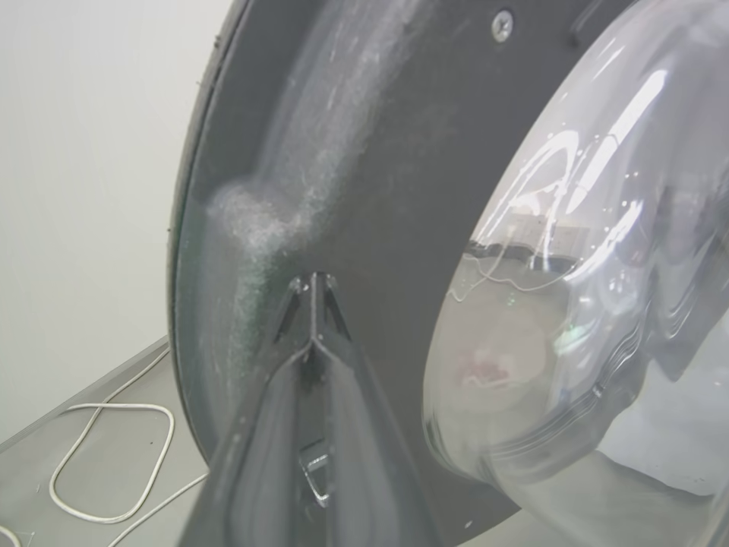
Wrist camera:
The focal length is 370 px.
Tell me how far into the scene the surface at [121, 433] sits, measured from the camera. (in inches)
28.4 inches
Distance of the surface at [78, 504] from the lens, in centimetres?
60.9 centimetres
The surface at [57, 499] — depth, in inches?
24.0 inches
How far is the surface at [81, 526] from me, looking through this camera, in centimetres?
57.8 centimetres
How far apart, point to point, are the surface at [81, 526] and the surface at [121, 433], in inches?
6.9 inches
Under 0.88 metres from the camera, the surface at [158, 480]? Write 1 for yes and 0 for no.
1
